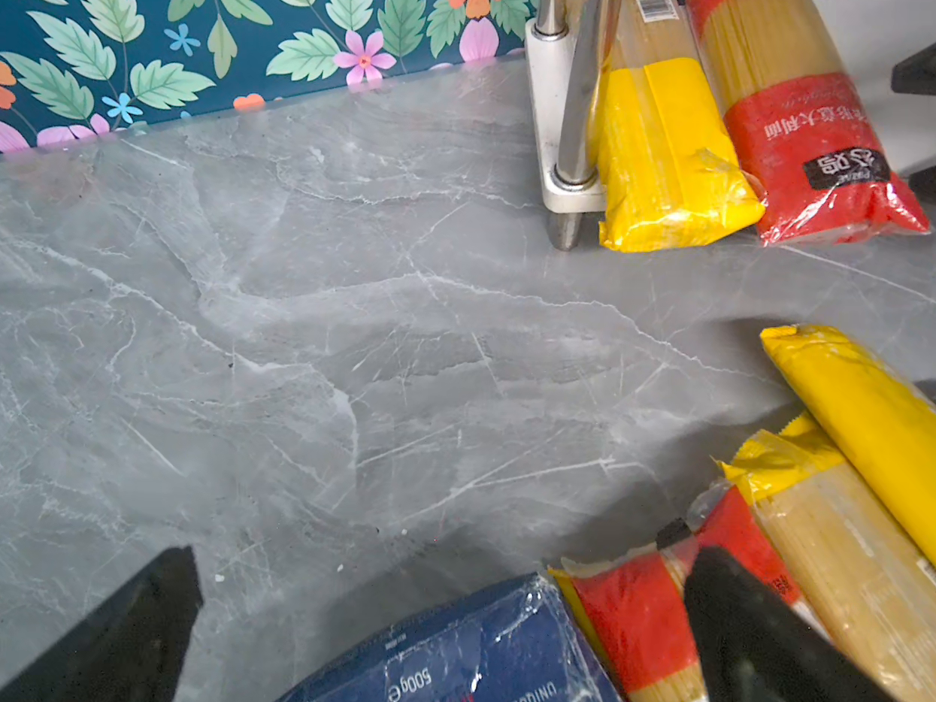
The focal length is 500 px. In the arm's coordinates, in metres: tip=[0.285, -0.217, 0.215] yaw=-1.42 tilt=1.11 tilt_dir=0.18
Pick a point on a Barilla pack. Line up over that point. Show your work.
Barilla pack: pixel (455, 677)
Spot straight below the gripper: (472, 632)
Error right in the image ≈ -0.007 m
Error up in the image ≈ -0.014 m
Image right, in the arm's axes = (cos(yaw), sin(yaw)) = (cos(-1.42), sin(-1.42)) = (0.150, -0.989)
Image up, in the arm's axes = (-sin(yaw), cos(yaw)) = (0.989, 0.150)
Move = error right * image right + error up * image up = -0.007 * (0.150, -0.989) + (-0.014) * (0.989, 0.150) = (-0.015, 0.005) m
Goal = tip + move = (0.285, -0.217) + (-0.015, 0.005) = (0.270, -0.212) m
Distance to move = sqrt((-0.015)^2 + 0.005^2) = 0.016 m
Already lined up (within 0.02 m)? 0.016 < 0.02, so yes
